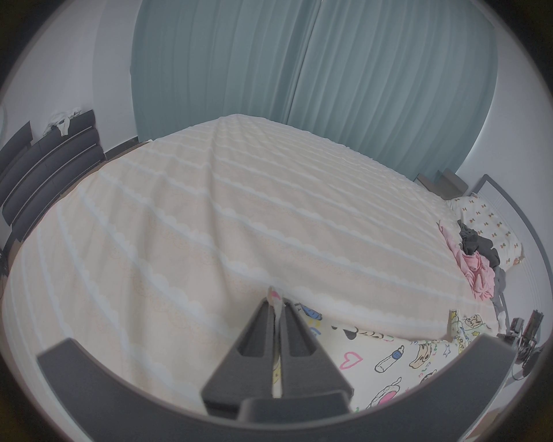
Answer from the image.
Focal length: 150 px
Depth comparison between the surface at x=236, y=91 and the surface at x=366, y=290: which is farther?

The farther one is the surface at x=236, y=91.

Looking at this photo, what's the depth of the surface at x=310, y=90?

79.8 centimeters from the camera.

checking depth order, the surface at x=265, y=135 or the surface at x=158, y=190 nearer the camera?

The closer one is the surface at x=158, y=190.

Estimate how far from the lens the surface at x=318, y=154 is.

Estimated at 56.5 centimeters.

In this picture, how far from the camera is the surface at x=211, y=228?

20.6 centimeters, roughly.

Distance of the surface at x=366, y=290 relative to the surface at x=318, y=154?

Just about 53.3 centimeters.

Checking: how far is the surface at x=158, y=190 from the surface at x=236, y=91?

The distance is about 109.8 centimeters.

